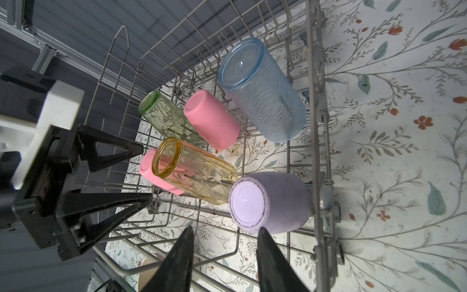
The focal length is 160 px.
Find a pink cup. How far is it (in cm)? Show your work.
Location: (206, 114)
Opposite edges: (191, 96), (232, 143)
Size in the image = sqrt((232 - 191)**2 + (143 - 96)**2) = 62 px
Actual size ~ 11.9 cm
Distance = focal length * actual size / size in the image = 160 * 11.9 / 62 = 30.7 cm
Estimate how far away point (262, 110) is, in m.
0.213
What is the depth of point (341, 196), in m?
0.242
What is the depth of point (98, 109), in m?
0.754
